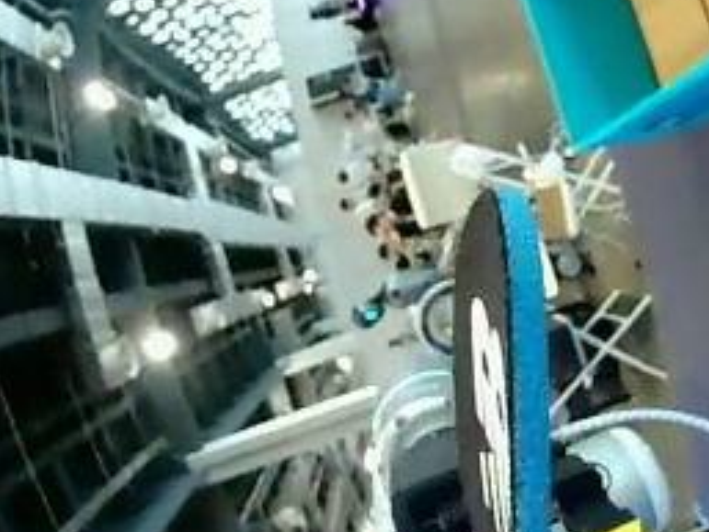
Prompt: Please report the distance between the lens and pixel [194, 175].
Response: Depth: 338.2 in.

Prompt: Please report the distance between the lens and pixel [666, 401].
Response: Depth: 104.0 in.

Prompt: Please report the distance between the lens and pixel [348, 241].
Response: Depth: 322.6 in.

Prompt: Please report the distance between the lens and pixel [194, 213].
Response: Depth: 330.6 in.

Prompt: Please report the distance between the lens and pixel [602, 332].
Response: Depth: 119.5 in.

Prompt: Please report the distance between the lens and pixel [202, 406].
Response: Depth: 322.7 in.

